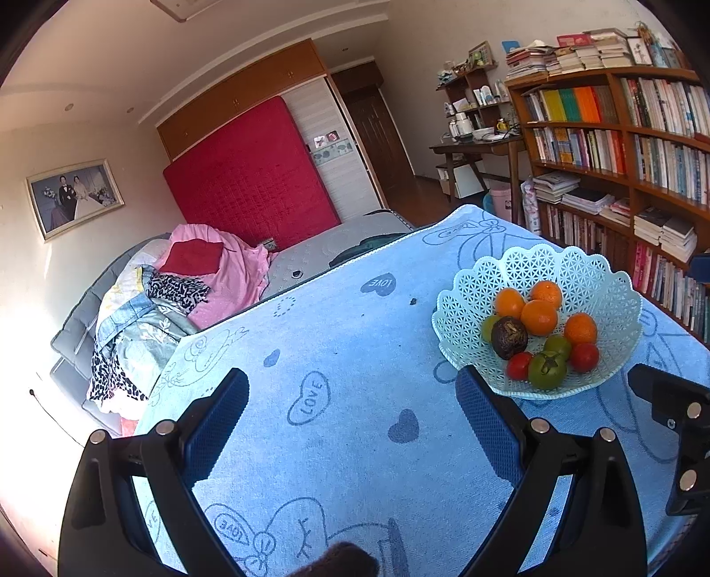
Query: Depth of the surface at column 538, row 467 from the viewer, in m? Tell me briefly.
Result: Close to 0.047 m.
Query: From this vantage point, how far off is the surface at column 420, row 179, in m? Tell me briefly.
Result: 4.649 m, roughly.
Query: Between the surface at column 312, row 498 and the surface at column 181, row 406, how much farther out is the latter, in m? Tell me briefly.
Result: About 0.178 m further away.
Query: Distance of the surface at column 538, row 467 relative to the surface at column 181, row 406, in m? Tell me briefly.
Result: The distance is about 0.499 m.
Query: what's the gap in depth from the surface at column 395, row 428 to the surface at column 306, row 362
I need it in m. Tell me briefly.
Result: About 0.136 m.
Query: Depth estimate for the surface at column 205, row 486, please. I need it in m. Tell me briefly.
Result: Roughly 0.229 m from the viewpoint.
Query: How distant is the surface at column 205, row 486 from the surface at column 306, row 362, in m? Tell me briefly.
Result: Roughly 0.224 m in a straight line.
